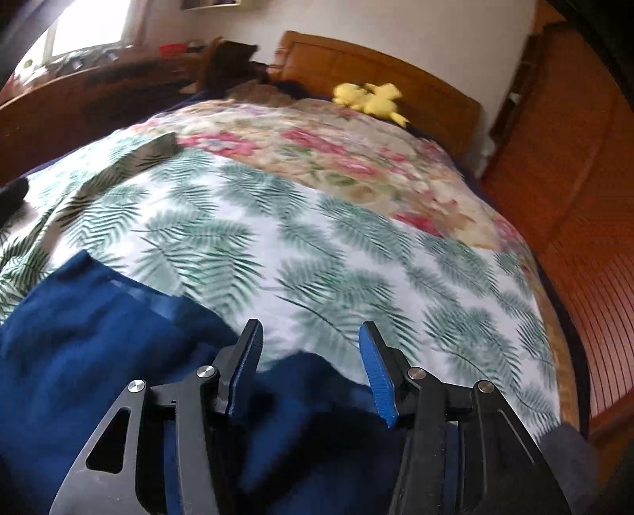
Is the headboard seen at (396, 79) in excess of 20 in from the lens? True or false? True
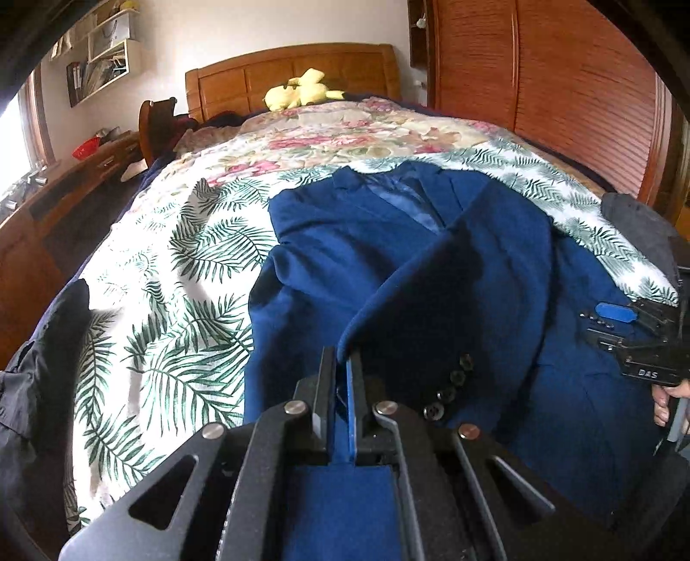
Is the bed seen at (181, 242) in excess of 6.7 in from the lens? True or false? True
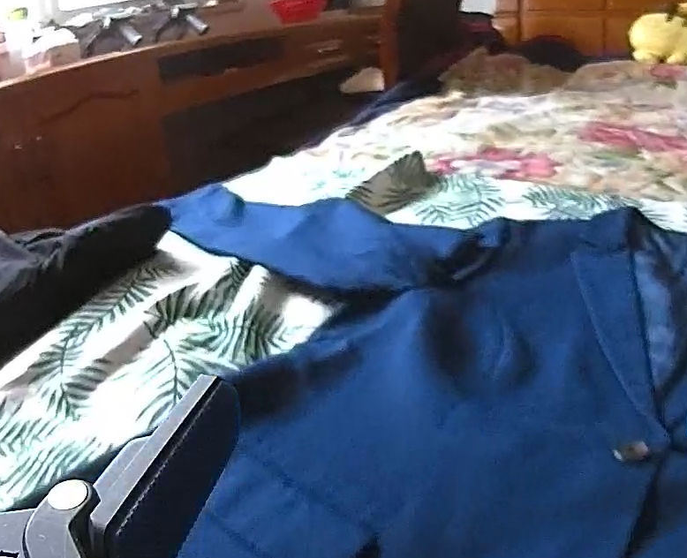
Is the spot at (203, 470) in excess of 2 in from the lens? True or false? True
